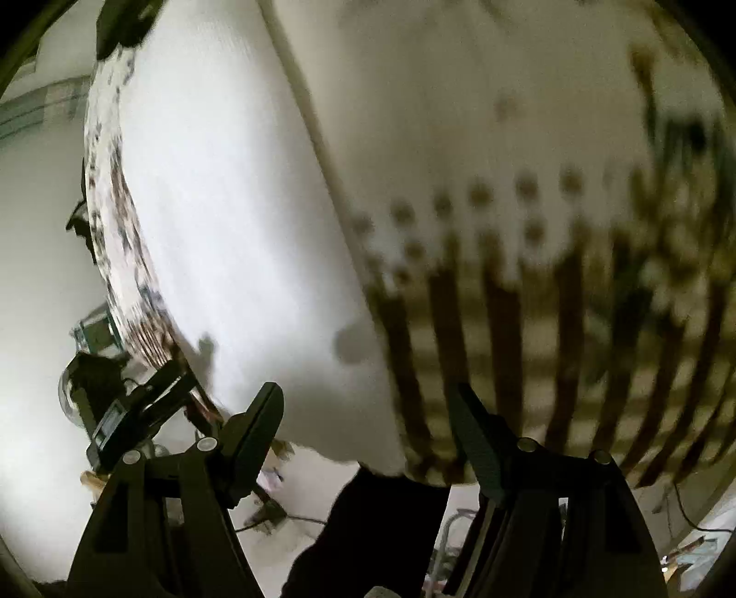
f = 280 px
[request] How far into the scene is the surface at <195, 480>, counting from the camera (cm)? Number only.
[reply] 5.4
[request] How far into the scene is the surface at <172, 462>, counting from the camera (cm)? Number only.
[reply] 6.3
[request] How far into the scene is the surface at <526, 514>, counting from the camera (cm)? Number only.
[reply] 4.4
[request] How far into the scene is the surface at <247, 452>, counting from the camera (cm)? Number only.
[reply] 7.5
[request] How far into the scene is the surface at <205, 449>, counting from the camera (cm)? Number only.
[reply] 6.8
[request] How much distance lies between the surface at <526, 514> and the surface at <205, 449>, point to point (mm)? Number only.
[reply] 88
